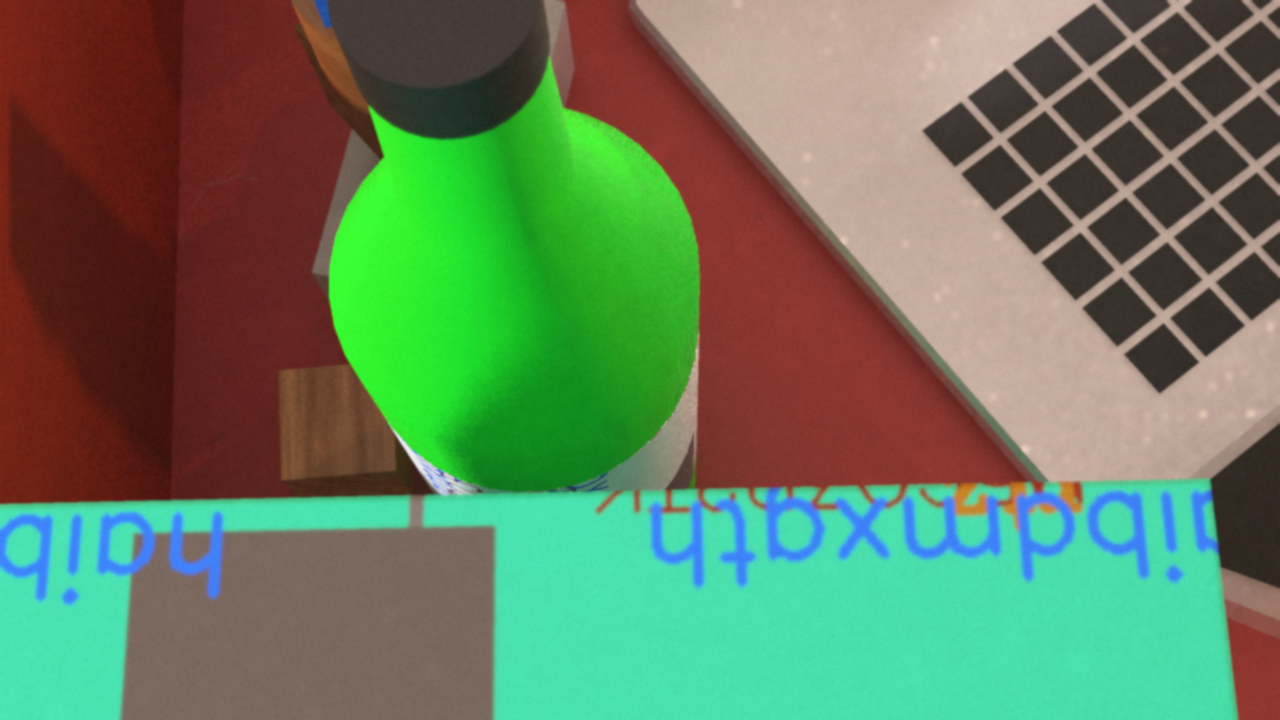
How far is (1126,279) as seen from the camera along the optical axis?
0.526 metres

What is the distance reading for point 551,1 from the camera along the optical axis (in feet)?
1.715

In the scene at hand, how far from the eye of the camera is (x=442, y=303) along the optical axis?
0.305 metres

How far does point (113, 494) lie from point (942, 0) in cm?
30.3

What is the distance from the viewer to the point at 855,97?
547 millimetres

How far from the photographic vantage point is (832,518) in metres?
0.207

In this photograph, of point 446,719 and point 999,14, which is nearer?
point 446,719

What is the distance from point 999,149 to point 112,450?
0.285 metres

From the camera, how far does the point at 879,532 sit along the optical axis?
0.677ft

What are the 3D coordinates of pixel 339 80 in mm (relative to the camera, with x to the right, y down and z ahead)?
(-75, -70, 424)

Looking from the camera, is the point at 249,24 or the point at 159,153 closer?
the point at 159,153

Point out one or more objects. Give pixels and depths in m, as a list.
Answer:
- cube (337, 437): 0.496 m

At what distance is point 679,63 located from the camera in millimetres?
553

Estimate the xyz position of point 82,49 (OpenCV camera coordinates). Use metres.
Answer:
(-0.154, -0.086, 0.468)

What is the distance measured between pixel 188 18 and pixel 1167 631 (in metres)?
0.456

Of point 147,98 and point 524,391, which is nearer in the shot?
point 524,391

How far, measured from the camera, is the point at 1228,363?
1.697 ft

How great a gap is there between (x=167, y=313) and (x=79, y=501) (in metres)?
0.105
